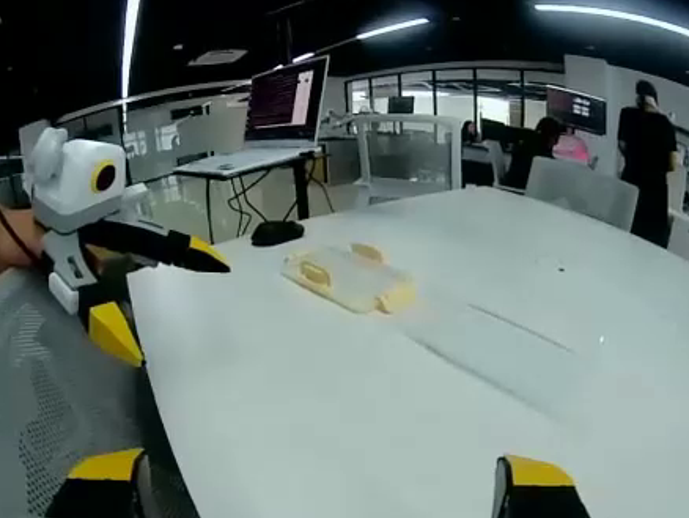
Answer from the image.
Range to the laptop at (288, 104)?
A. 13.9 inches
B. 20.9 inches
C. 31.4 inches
C.
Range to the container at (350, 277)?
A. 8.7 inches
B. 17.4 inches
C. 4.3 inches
B.
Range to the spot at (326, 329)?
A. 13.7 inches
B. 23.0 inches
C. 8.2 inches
A.
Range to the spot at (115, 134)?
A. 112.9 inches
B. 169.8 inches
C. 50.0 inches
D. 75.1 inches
B.
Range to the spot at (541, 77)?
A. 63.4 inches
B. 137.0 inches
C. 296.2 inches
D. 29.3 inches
B.
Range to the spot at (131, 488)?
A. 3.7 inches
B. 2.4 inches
B.
